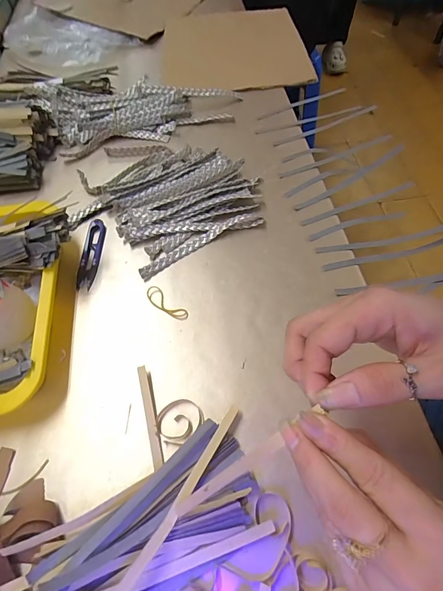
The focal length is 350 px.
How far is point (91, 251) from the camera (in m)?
0.430
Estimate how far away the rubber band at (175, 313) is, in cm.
39.4
